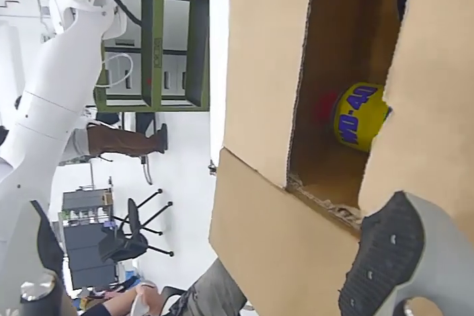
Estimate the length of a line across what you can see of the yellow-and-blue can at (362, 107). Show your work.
Actual span ≈ 6.0 cm
Edge pixels: (344, 144), (374, 84)
Span in pixels = √((374 - 344)² + (144 - 84)²) = 67 px
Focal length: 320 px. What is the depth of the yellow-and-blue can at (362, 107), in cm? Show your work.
Depth = focal length × actual span / span in pixels = 320 × 6.0 / 67 = 28.7 cm
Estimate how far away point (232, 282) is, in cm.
100.4
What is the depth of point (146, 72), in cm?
184.9
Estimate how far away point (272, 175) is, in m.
0.260
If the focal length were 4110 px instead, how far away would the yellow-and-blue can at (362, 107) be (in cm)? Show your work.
Depth = focal length × actual span / span in pixels = 4110 × 6.0 / 67 = 368.1 cm
